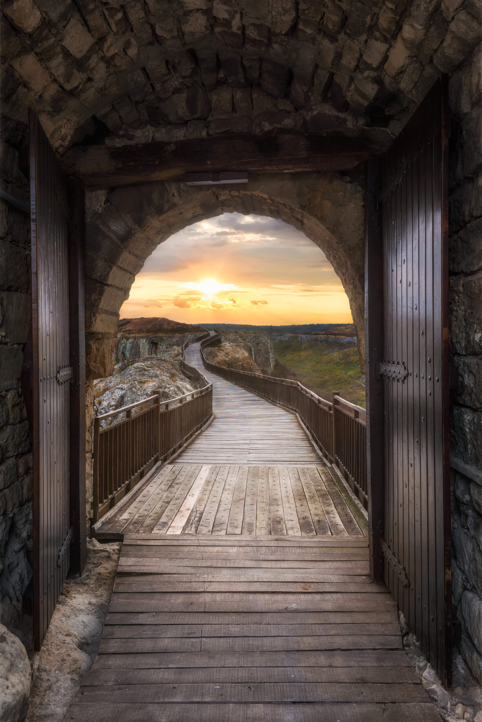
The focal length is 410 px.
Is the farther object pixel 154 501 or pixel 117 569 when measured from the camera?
pixel 154 501

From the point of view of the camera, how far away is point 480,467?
2027 millimetres

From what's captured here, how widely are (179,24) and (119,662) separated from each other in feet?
13.0

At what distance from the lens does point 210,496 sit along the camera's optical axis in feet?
15.7

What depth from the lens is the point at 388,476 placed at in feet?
10.1

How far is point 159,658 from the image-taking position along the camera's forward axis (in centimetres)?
248

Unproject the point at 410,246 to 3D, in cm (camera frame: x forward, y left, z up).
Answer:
(258, -106, 72)

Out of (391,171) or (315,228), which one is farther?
(315,228)

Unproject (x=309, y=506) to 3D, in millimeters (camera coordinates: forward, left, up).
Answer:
(4430, -736, -1561)

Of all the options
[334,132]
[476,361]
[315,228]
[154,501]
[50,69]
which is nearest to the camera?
[476,361]

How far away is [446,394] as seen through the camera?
212 cm

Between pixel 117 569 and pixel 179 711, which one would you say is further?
pixel 117 569

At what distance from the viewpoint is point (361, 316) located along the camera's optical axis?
138 inches

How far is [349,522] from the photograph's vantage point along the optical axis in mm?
3947

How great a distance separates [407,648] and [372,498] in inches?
38.4

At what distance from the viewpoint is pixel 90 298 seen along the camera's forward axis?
3.51 m

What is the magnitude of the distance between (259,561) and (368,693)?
4.13 feet

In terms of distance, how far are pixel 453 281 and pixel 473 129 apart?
0.75 metres

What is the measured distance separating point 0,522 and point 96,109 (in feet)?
9.36

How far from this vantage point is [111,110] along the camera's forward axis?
3129 millimetres

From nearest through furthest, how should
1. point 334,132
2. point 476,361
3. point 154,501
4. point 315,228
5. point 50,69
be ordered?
1. point 476,361
2. point 50,69
3. point 334,132
4. point 315,228
5. point 154,501

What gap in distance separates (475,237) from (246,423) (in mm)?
8976

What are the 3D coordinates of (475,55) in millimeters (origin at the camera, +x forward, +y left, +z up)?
(2021, -1148, 1497)
